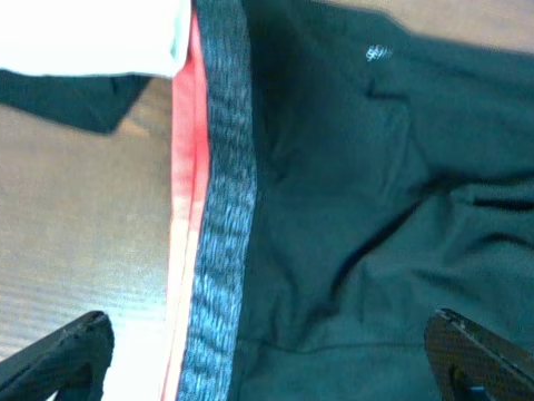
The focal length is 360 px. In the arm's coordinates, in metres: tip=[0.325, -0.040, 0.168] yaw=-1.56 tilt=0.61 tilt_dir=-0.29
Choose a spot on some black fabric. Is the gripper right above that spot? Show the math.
Black fabric: at (429, 139)
Going straight down, the gripper lands at: (219, 275)
Offset right in the picture ~ 0.178 m
Offset up in the picture ~ 0.115 m
Picture right, in the arm's axes = (cos(yaw), sin(yaw)) = (cos(-1.56), sin(-1.56)) = (0.011, -1.000)
Picture up, in the arm's axes = (-sin(yaw), cos(yaw)) = (1.000, 0.011)
Move = offset right * picture right + offset up * picture up = 0.178 * (0.011, -1.000) + 0.115 * (1.000, 0.011) = (0.117, -0.177) m
Goal = tip + move = (0.325, -0.040) + (0.117, -0.177) = (0.442, -0.217) m
Length of the move = sqrt(0.117**2 + (-0.177)**2) = 0.212 m
Lined up (within 0.02 m)? 0.212 >= 0.02, so no
